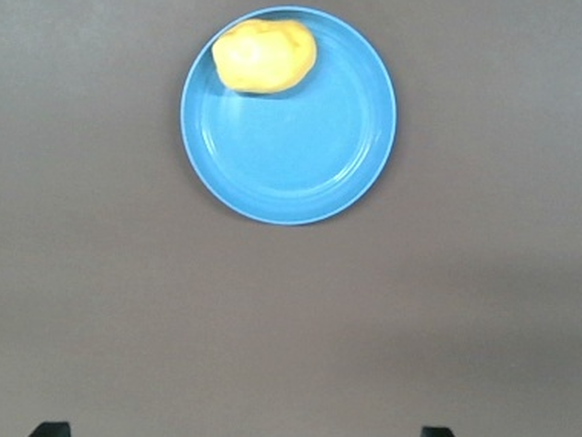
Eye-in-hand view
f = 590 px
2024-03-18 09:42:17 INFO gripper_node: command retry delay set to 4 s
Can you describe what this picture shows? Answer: A lumpy yellow object sits near the edge of a round blue plate on a plain greyish-brown surface, with two dark tips visible at the bottom edge.
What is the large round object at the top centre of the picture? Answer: It is a blue plate.
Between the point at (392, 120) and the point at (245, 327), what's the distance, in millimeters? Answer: 253
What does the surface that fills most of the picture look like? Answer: It is a plain, smooth, greyish-brown surface.
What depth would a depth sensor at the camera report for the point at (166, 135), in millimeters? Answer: 576
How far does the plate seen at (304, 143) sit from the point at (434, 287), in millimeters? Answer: 194
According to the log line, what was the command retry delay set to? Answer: 4 s
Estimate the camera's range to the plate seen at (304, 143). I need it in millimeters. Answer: 565
